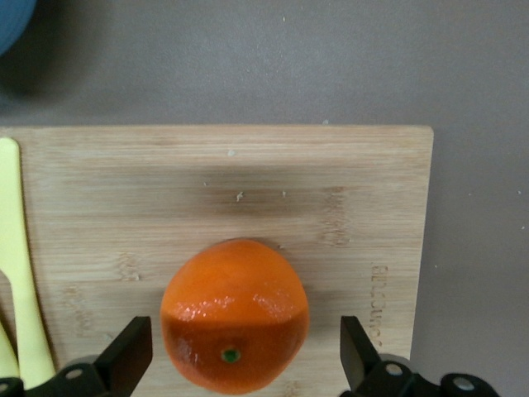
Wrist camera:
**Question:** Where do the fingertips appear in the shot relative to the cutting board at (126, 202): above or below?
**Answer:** below

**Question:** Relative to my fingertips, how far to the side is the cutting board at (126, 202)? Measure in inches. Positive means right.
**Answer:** -2.7

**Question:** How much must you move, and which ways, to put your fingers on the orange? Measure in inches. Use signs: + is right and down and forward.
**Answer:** (-0.2, -0.6, -1.0)

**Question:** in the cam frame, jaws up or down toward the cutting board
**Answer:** up

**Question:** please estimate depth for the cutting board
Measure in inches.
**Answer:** 7.1

